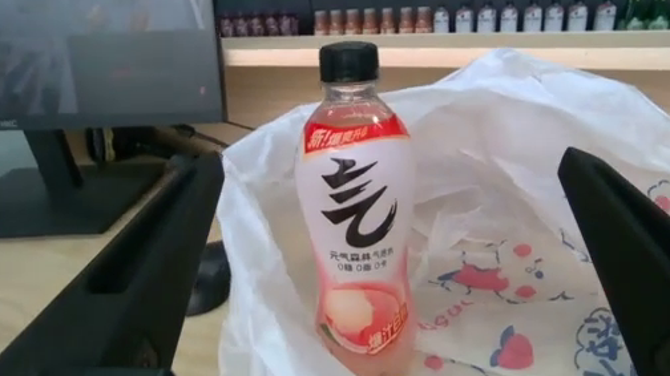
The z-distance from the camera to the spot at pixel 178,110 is 0.497 metres.
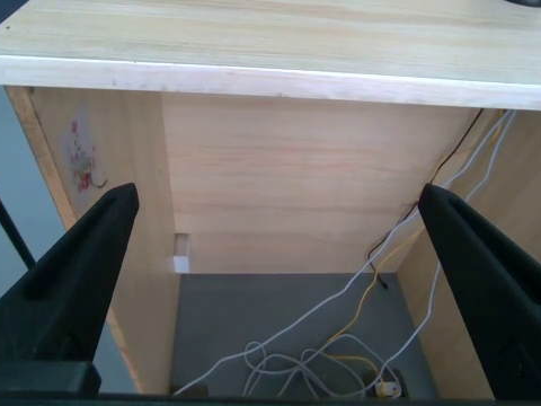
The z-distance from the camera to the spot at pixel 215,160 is 0.882 metres.
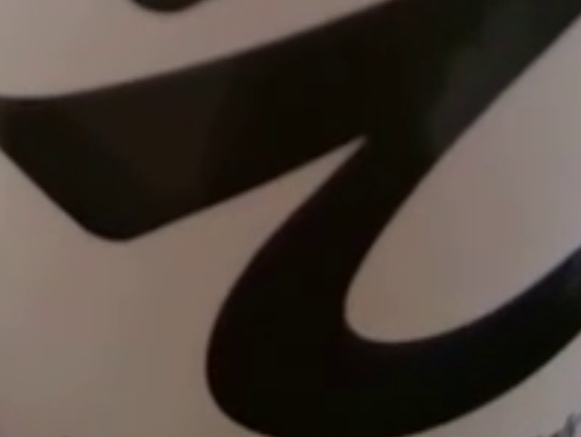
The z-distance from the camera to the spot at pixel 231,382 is 0.065 metres.
